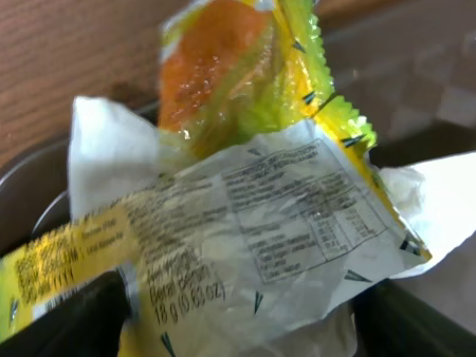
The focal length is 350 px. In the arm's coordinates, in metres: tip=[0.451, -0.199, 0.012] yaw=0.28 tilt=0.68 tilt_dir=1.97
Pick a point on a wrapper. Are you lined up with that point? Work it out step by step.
Wrapper: pixel (249, 220)
Spot straight below the gripper: (237, 288)
Error right in the image ≈ 0.003 m
Error up in the image ≈ 0.019 m
Image right, in the arm's axes = (cos(yaw), sin(yaw)) = (cos(0.28), sin(0.28)) = (0.961, 0.276)
Image up, in the arm's axes = (-sin(yaw), cos(yaw)) = (-0.276, 0.961)
Move = error right * image right + error up * image up = 0.003 * (0.961, 0.276) + 0.019 * (-0.276, 0.961) = (-0.002, 0.019) m
New position = tip + move = (0.451, -0.199) + (-0.002, 0.019) = (0.449, -0.180) m
Length of the move = sqrt((-0.002)^2 + 0.019^2) = 0.019 m
Lined up (within 0.02 m)? 0.019 < 0.02, so yes
